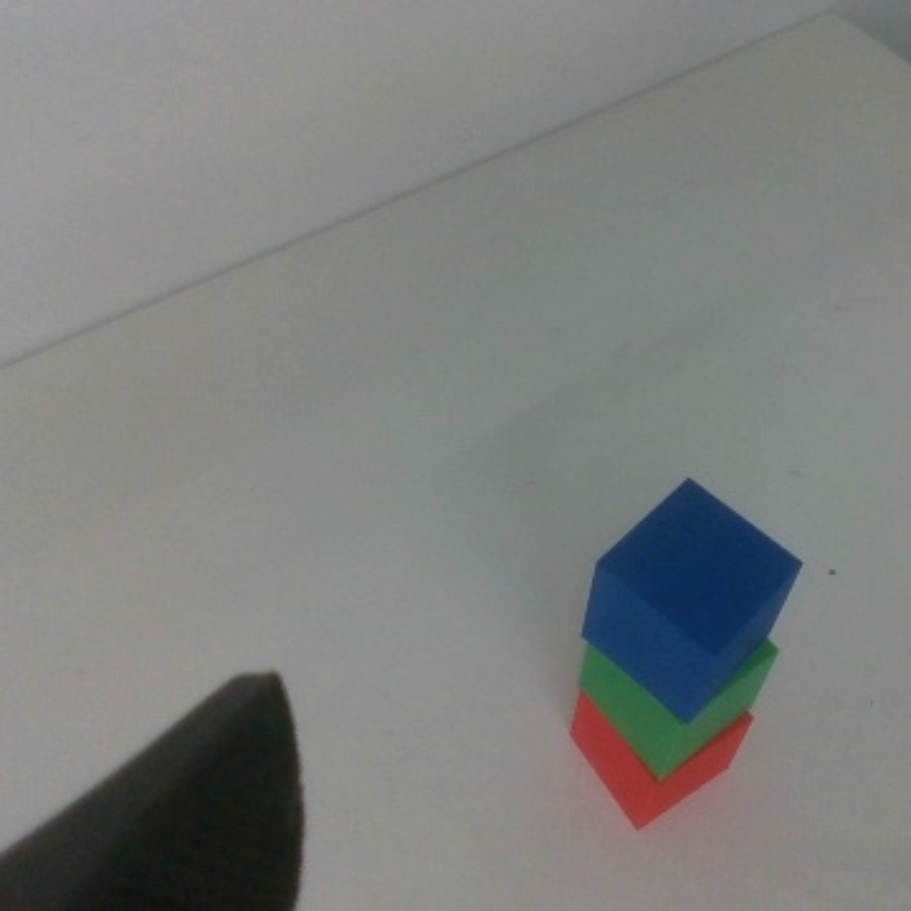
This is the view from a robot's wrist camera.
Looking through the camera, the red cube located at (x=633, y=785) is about 0.45 meters away.
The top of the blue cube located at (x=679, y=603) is 0.15 meters above the table.
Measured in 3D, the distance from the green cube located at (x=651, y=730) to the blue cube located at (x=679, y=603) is 0.07 meters.
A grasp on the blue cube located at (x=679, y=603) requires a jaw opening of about 0.06 meters.
